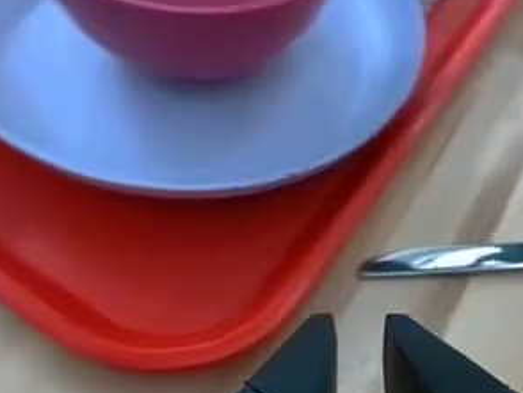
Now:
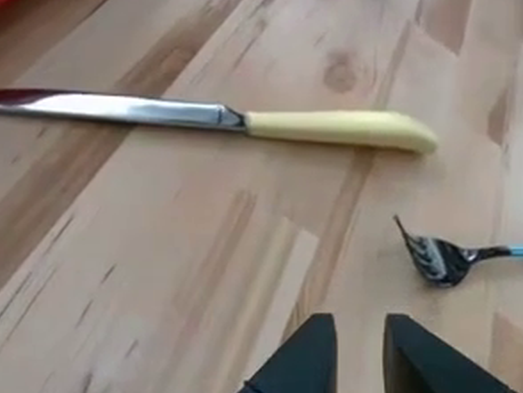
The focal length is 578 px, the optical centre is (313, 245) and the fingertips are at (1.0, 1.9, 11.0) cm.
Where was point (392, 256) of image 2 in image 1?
out of view
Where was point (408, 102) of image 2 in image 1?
out of view
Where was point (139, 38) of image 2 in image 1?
[467, 187]
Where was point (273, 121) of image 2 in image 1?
out of view
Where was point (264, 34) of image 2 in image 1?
out of view
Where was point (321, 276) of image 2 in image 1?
out of view
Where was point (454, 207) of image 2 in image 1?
out of view
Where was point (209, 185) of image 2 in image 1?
out of view
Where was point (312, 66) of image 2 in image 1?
out of view
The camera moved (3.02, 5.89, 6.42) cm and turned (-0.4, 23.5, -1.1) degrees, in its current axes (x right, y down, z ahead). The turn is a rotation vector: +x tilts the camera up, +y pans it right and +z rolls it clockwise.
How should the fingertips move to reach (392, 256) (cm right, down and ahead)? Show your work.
Same point in image 1: out of view, so can't triangulate
Depth by eye ≈ 26.3 cm
Right of the camera = (x - centre x) × depth / focal length = (392 - 313) × 26.3 / 578 = 3.6 cm
Down from the camera = (y - centre y) × depth / focal length = (256 - 245) × 26.3 / 578 = 0.5 cm
Offset = (right, down, depth) - fingertips = (3.6, 0.5, 26.3) - (1.0, 1.9, 11.0) = (2.6, -1.4, 15.3) cm
Between the fingers? no
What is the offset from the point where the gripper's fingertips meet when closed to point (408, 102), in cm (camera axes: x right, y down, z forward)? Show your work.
Same point in image 1: out of view, so can't triangulate
Depth by eye ≈ 33.4 cm
Right of the camera = (x - centre x) × depth / focal length = (408 - 313) × 33.4 / 578 = 5.5 cm
Down from the camera = (y - centre y) × depth / focal length = (102 - 245) × 33.4 / 578 = -8.3 cm
Offset = (right, down, depth) - fingertips = (5.5, -8.3, 33.4) - (1.0, 1.9, 11.0) = (4.5, -10.2, 22.4) cm
Between the fingers? no
